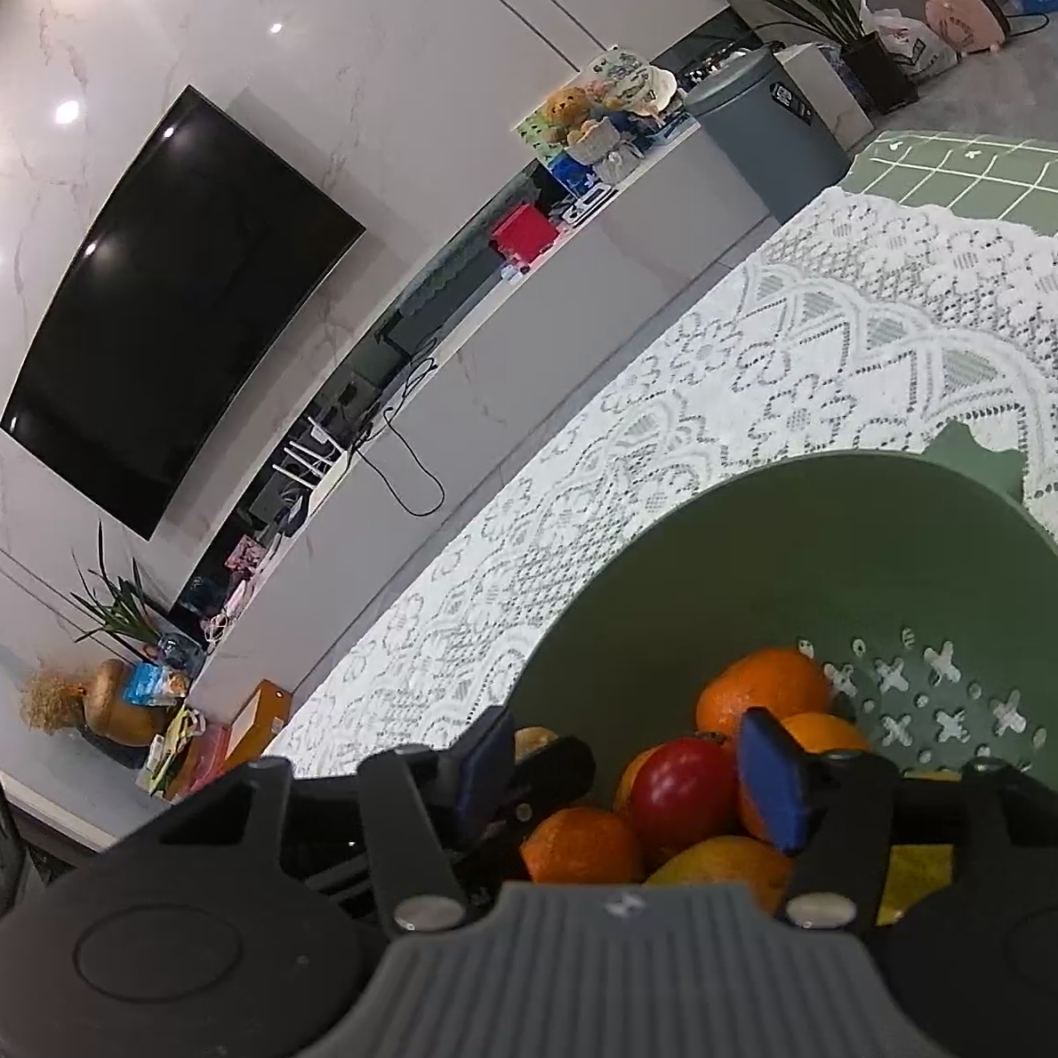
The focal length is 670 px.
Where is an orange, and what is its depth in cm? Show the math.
Pixel: (781, 680)
Endpoints: (695, 711), (821, 670)
Span in pixels = sqrt((821 - 695)^2 + (711 - 670)^2) = 133 px
Actual span: about 4.5 cm
Distance from the camera = focal length * actual span / span in pixels = 670 * 4.5 / 133 = 22.7 cm
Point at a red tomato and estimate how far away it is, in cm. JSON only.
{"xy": [683, 801], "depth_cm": 18.4}
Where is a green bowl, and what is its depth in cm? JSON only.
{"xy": [955, 632], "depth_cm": 19.9}
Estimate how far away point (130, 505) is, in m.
1.689
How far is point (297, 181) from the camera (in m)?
1.360
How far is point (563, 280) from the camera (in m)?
1.536
